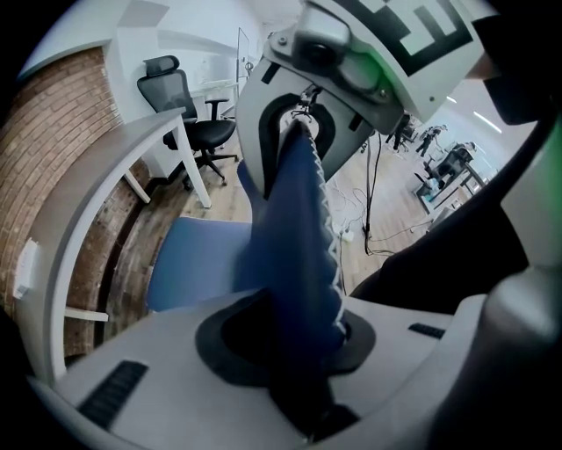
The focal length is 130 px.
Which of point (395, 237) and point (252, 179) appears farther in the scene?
point (395, 237)

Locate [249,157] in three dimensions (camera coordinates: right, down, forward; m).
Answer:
(-0.025, -0.053, 0.097)

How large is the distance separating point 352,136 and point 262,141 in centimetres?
6.7

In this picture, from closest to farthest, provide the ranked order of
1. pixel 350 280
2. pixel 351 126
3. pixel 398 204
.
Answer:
pixel 351 126 → pixel 350 280 → pixel 398 204

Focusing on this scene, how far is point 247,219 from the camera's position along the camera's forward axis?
0.991m

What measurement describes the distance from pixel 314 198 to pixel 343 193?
137.8cm

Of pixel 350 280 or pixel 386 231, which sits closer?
pixel 350 280

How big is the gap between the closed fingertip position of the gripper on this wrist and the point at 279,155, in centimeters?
11.7

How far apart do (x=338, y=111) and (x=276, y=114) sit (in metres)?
0.046

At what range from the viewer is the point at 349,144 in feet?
0.273

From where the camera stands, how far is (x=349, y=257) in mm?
913

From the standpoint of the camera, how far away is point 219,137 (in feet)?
2.720

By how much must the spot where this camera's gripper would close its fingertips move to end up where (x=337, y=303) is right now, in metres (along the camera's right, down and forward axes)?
(0.022, -0.011, -0.050)

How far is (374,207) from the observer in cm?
123.0

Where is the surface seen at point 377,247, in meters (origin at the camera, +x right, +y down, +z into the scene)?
(0.834, 0.203, 0.983)

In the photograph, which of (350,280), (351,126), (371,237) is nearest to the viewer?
(351,126)

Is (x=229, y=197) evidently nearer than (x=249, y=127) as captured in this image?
No

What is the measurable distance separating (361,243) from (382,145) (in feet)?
10.453

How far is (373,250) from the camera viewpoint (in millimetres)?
963

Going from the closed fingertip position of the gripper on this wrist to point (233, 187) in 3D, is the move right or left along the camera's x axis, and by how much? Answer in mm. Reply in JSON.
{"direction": "left", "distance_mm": 447}

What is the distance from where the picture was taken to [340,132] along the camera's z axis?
79 millimetres

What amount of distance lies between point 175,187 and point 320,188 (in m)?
1.507

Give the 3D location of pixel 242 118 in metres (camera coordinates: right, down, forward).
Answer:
(-0.027, -0.075, 0.077)

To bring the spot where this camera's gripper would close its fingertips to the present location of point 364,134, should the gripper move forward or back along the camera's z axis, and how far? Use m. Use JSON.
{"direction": "back", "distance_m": 0.034}

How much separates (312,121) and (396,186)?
2.234 meters

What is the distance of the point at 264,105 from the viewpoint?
7.0 cm

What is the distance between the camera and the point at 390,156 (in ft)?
7.096
